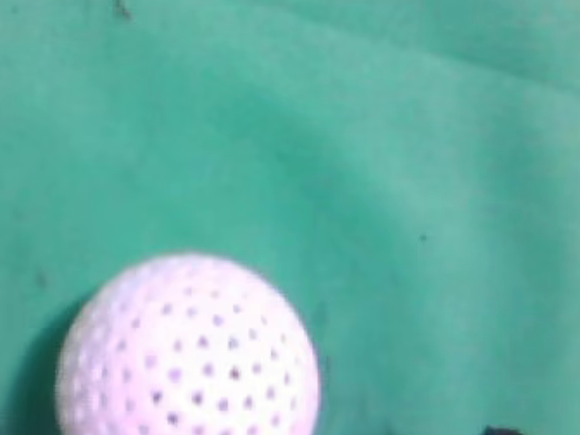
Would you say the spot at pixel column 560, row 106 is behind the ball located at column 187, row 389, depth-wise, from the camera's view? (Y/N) Y
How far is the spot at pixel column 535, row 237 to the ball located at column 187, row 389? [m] 0.076
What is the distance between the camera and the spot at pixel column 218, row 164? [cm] 14.9
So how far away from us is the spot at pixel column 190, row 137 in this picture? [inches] 5.8
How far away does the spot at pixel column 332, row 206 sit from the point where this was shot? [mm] 151
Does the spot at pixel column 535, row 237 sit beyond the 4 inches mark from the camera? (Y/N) Y
